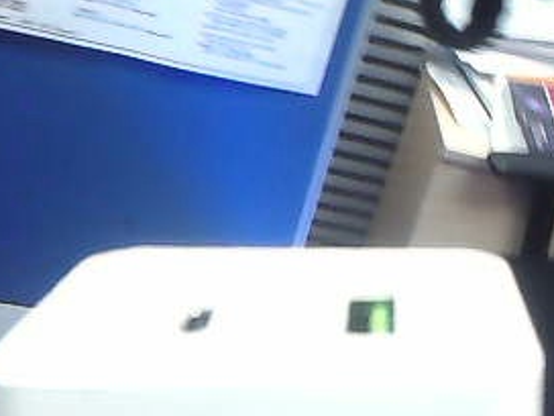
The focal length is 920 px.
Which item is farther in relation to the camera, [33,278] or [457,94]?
[457,94]

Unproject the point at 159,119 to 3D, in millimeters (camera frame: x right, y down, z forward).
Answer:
(-91, -70, 734)

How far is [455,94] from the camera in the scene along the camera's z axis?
5.808 feet

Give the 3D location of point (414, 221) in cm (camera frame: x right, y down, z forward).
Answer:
(25.4, 2.6, 170.5)

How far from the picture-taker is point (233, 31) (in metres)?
0.697

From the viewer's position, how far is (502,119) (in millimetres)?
1732

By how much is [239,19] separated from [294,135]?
0.106 metres

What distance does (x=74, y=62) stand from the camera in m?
0.710

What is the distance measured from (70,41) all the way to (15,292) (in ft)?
0.754

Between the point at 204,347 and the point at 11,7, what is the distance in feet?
2.154

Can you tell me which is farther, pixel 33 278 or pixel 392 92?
pixel 392 92

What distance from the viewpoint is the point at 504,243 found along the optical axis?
1.689 meters

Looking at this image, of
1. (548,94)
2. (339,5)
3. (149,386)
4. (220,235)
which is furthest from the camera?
(548,94)

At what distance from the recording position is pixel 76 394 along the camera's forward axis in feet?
0.246

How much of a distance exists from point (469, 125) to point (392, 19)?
305mm

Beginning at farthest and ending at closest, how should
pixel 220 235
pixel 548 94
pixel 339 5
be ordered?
pixel 548 94 > pixel 220 235 > pixel 339 5

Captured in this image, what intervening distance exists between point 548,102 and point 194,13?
1.208 m

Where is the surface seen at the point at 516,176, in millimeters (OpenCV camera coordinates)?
(422, -54, 1603)

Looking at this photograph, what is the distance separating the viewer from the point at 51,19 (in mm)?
692

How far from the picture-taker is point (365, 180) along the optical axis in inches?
80.26

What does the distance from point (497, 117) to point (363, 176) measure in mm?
393

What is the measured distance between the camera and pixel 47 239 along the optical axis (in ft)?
2.584

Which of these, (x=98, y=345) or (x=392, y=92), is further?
(x=392, y=92)
